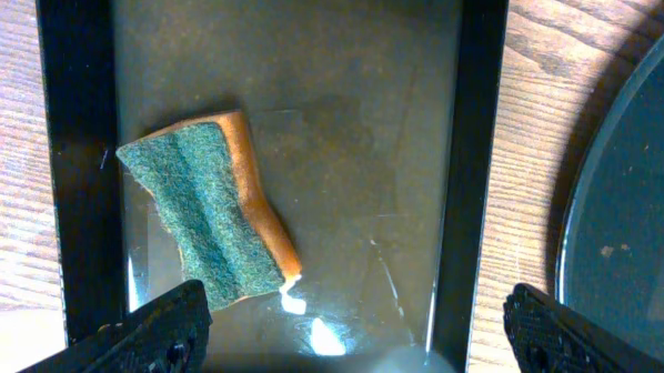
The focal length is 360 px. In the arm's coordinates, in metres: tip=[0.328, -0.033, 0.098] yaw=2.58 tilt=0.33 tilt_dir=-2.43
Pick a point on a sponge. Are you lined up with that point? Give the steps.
Sponge: at (191, 162)
Where the gripper would land: (336, 207)
Error right in the picture: about -0.068 m
Error up in the picture: about 0.027 m
Picture right, in the arm's axes = (cos(yaw), sin(yaw)) = (cos(2.58), sin(2.58)) = (-0.846, 0.533)
Picture up, in the arm's axes = (-sin(yaw), cos(yaw)) = (-0.533, -0.846)
Move = error right * picture right + error up * picture up = -0.068 * (-0.846, 0.533) + 0.027 * (-0.533, -0.846) = (0.043, -0.059) m
Goal = tip + move = (0.328, -0.033) + (0.043, -0.059) = (0.371, -0.092) m
Distance to move = sqrt(0.043^2 + (-0.059)^2) = 0.073 m
Lined up (within 0.02 m)? 0.073 >= 0.02, so no
